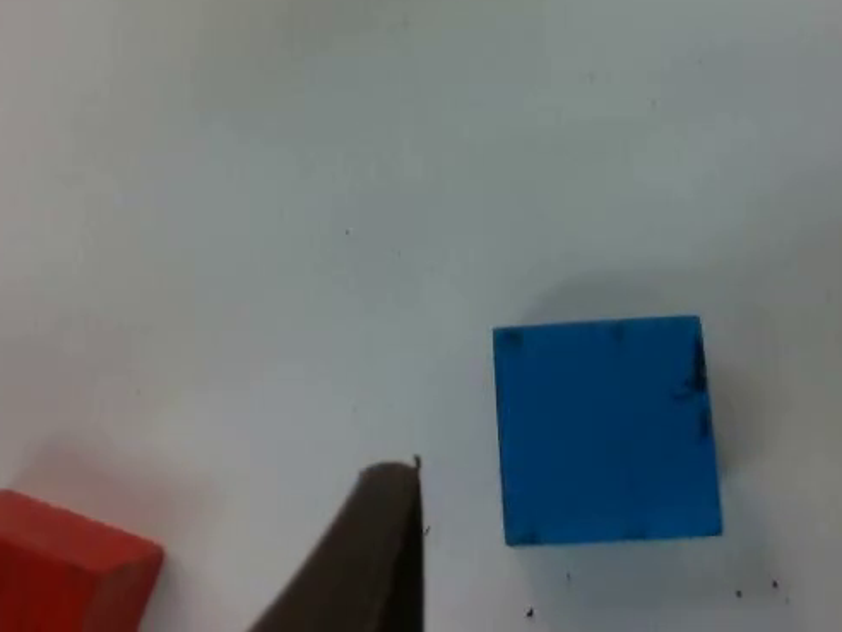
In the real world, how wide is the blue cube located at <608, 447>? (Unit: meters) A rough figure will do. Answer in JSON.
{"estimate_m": 0.05}
